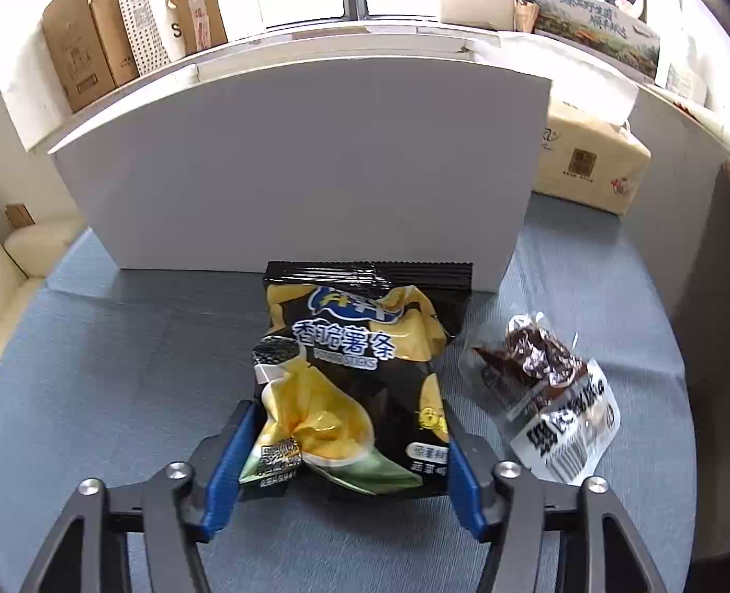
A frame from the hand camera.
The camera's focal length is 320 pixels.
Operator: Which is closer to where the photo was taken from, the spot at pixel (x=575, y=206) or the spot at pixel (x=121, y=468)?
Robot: The spot at pixel (x=121, y=468), it seems.
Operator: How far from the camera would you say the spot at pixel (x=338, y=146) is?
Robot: Estimated at 4.8 inches.
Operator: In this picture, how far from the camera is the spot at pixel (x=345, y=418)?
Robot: It's roughly 3.8 inches from the lens.
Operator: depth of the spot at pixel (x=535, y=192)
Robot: 9.5 inches.
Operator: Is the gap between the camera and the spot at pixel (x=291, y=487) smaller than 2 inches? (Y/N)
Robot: N.
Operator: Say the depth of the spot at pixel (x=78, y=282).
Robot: It's 8.2 inches away.
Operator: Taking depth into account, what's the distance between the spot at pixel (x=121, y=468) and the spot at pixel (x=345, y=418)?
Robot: Approximately 5.1 inches.
